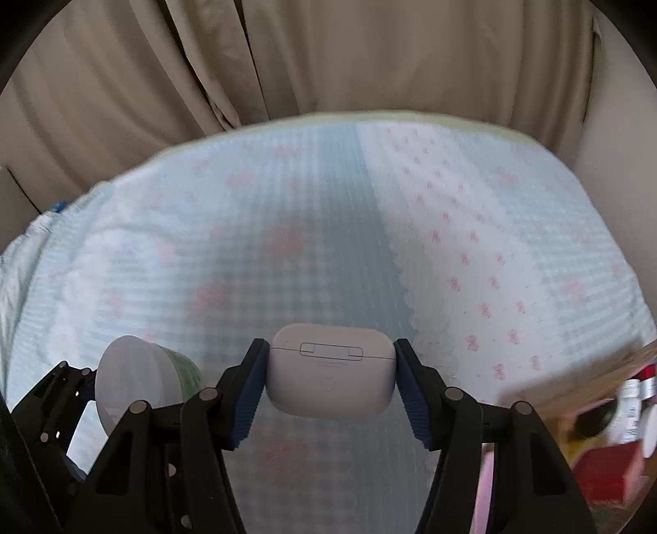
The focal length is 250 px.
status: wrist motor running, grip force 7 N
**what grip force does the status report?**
7 N

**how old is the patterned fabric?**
can't tell from a photo

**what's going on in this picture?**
a black gripper is holding a small white case above a pale blue patterned cloth, with beige curtains behind it and some small items in a container off to the right.

**i need the depth for the point at (478,376)
Reply in plain English.**
That's 17.7 cm.

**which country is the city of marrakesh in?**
morocco

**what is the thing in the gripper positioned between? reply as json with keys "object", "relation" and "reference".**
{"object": "white case", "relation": "between", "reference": "gripper fingers"}

**Is the point at (237,236) at less than 44 cm from the camera?**
yep

**By how much does the camera's distance to the point at (130,324) exceed its distance to the white earbud charging case at (331,371)? Reply in plain English.**
Depth difference is 13.2 cm.

